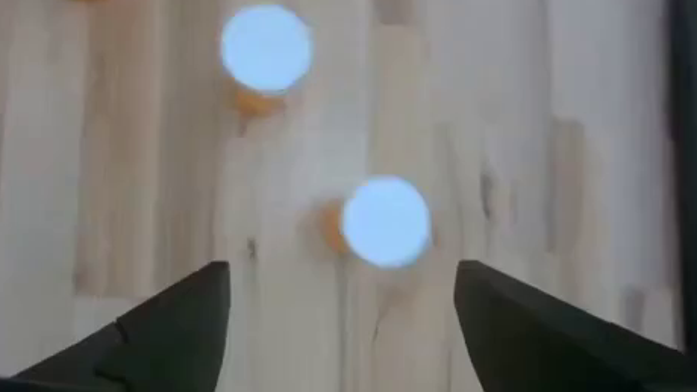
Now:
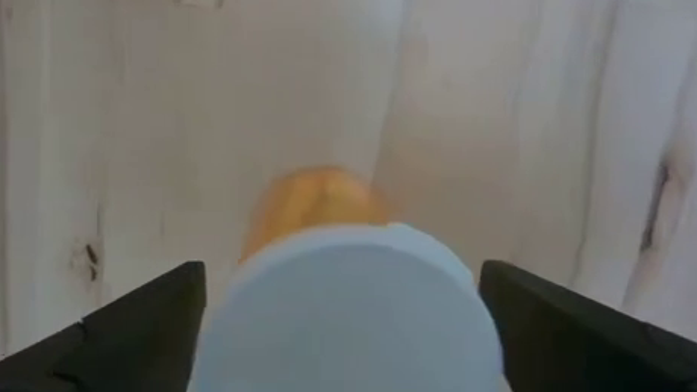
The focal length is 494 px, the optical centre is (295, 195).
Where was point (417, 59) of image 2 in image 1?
[378, 148]
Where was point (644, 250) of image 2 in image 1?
[486, 217]
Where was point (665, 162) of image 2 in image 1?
[483, 178]
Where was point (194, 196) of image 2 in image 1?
[296, 213]
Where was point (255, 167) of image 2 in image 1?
[320, 198]
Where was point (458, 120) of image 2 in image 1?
[398, 170]
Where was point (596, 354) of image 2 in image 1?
on the gripper
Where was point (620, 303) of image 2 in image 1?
[484, 242]
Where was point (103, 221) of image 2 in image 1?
[257, 229]
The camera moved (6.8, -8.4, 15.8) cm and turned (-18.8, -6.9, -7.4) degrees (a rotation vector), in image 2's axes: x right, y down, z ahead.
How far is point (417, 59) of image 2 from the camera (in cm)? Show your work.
In image 1: (378, 148)
Lens distortion: small
With the camera's turn undone = (378, 148) rotated by (18.8, 6.9, 7.4) degrees = (469, -14)
Shift in y = -14 - 59 = -73 px
Pixels from centre = -14 - 195 = -209 px
Depth = (focal length · move down - pixels from centre · move ahead) / shift = (494 · (-8.4) - (-209) · 15.8) / (-73) = (-4149.6 - (-3302.2)) / (-73) = -847.4 / (-73) = 11.6 cm
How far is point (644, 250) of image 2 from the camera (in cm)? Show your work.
In image 1: (486, 217)
Lens distortion: small
With the camera's turn undone = (486, 217) rotated by (18.8, 6.9, 7.4) degrees = (572, 79)
Shift in y = 79 - 250 = -171 px
Pixels from centre = 79 - 195 = -116 px
Depth = (focal length · move down - pixels from centre · move ahead) / shift = (494 · (-8.4) - (-116) · 15.8) / (-171) = (-4149.6 - (-1832.8)) / (-171) = -2316.8 / (-171) = 13.5 cm
